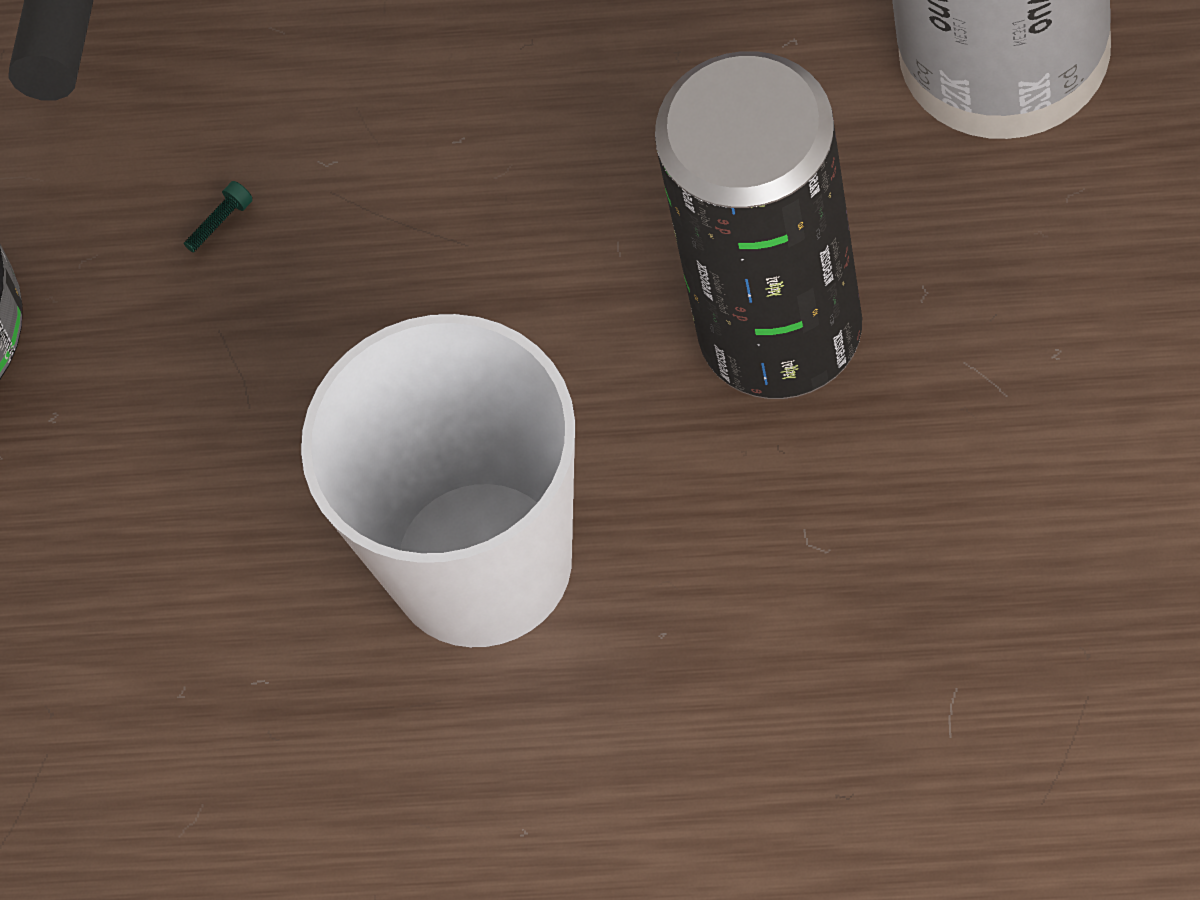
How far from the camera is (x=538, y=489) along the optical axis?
1.43 metres

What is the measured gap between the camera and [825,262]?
1.38 meters

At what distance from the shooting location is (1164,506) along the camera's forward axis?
4.639 feet

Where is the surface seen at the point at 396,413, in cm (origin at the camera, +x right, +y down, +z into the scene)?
(-6.3, -1.1, 139.9)

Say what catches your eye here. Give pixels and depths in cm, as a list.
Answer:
- can (761, 222): 133.9 cm
- bolt (222, 211): 149.4 cm

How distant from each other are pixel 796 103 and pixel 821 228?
0.141 feet

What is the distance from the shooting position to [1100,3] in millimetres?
1442

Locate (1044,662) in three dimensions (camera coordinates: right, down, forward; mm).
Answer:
(137, 65, 1396)

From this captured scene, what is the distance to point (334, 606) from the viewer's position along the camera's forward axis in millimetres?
1433

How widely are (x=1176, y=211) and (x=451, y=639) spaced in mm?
272

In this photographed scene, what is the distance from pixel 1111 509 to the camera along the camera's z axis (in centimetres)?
141.6

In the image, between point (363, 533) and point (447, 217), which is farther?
point (447, 217)

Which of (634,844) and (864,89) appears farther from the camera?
(864,89)

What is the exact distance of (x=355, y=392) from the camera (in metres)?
1.38

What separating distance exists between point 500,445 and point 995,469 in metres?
0.16

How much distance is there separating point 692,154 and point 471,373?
10.7cm

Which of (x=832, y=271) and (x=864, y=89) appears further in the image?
(x=864, y=89)

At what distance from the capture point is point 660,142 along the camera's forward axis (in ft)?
4.40
